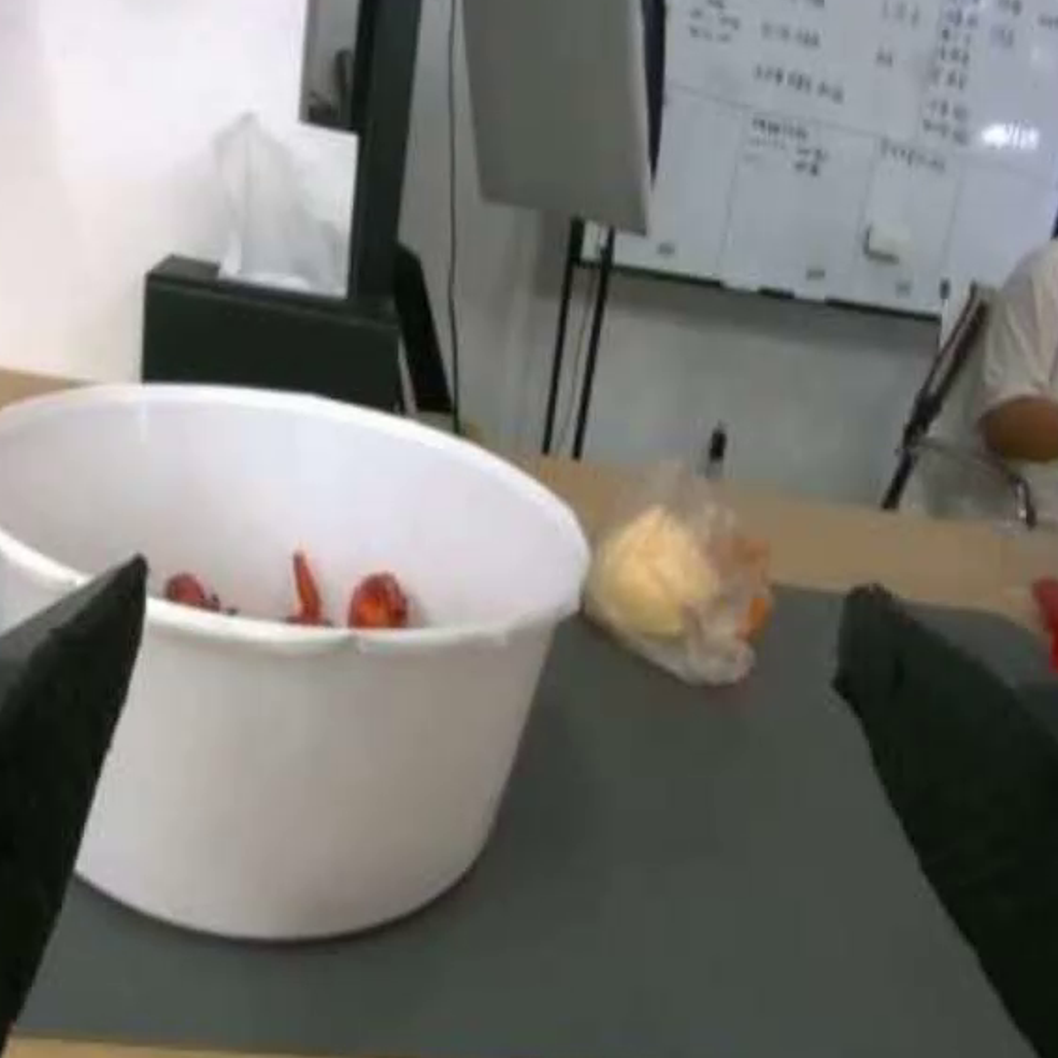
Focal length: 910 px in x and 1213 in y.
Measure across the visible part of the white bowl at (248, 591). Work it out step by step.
True size ≈ 21.7 cm
Edges: (167, 919), (297, 396)
Size in the image = sqrt((297 - 167)^2 + (919 - 396)^2) = 539 px
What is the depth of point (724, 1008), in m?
0.301
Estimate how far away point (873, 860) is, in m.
0.385
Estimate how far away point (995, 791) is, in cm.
9.9
